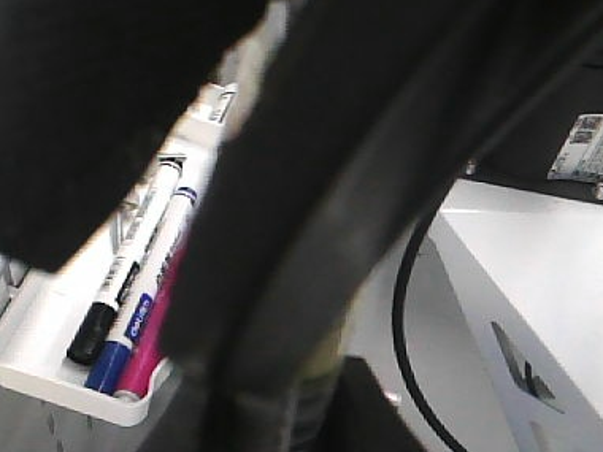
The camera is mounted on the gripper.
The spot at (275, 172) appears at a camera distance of 4.9 cm.
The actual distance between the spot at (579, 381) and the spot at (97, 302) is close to 25.1 cm.
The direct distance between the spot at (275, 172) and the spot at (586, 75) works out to 34.5 cm.
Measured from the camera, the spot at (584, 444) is 40.8 cm away.
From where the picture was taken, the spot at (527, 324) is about 39.4 cm away.
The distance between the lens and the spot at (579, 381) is 38.6 cm.
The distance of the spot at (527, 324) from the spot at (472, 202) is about 6.7 cm.
